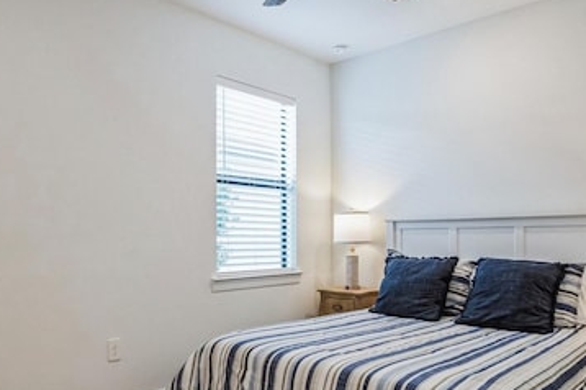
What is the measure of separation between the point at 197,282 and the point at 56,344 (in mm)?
1027

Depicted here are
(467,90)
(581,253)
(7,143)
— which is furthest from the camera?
(467,90)

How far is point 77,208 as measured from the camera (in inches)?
115

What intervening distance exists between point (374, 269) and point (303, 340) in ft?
6.74

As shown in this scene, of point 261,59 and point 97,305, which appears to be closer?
point 97,305

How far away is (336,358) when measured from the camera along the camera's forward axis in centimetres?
212

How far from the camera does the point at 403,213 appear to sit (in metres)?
4.24

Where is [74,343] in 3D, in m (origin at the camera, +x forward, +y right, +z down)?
(2.83, -1.25, 0.85)

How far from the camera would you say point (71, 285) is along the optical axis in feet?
9.32

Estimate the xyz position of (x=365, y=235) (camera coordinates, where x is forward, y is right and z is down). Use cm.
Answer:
(422, 58, 33)

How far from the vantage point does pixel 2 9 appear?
8.85 ft

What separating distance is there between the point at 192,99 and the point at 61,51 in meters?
0.92

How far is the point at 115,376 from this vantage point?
300 centimetres

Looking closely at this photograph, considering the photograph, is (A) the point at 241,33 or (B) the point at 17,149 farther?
(A) the point at 241,33

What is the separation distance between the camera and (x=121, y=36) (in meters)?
3.22

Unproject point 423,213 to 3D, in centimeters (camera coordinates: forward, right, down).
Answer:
(412, 101, 16)

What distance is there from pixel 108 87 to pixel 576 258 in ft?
10.1

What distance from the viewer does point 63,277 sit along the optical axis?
2.81m

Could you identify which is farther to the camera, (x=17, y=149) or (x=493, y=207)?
(x=493, y=207)

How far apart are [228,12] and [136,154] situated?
122 cm

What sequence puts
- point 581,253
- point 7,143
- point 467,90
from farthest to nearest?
point 467,90, point 581,253, point 7,143

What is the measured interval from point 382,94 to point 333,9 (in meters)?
1.03

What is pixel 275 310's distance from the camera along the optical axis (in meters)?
4.10
